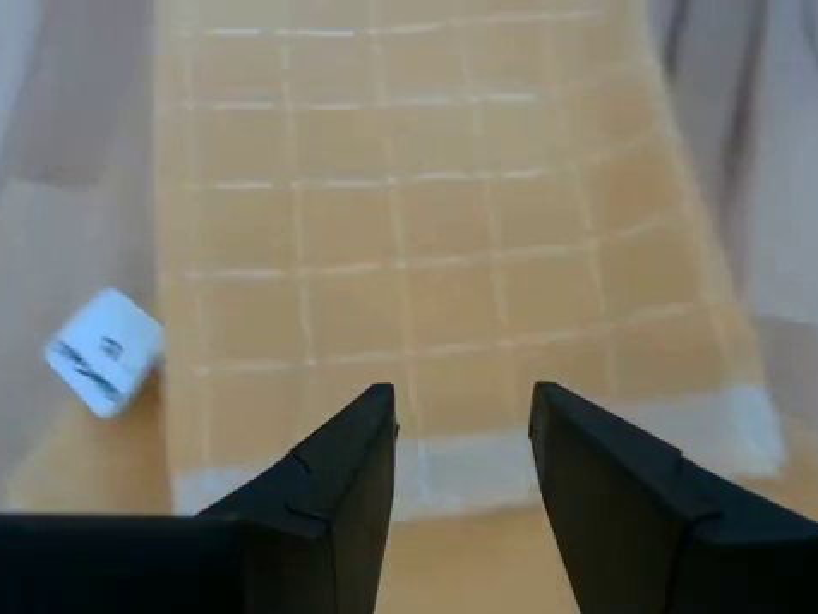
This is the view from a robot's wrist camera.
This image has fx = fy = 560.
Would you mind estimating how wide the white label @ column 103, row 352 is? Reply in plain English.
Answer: The white label @ column 103, row 352 has a width of 3.6 centimetres.
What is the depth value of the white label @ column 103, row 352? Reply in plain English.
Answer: Along the camera's viewing axis, the white label @ column 103, row 352 is 20.3 centimetres out.
